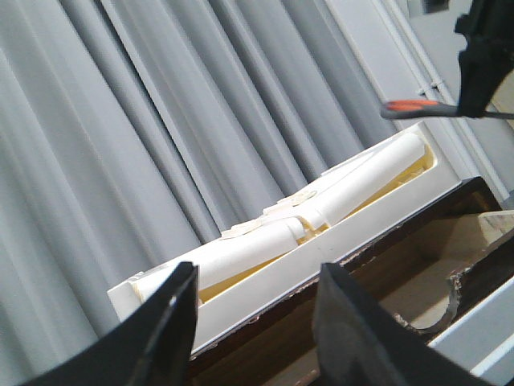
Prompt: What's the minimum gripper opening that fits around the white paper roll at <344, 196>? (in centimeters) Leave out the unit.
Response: 3.0

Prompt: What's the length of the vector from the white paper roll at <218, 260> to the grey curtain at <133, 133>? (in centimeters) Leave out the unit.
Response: 60.1

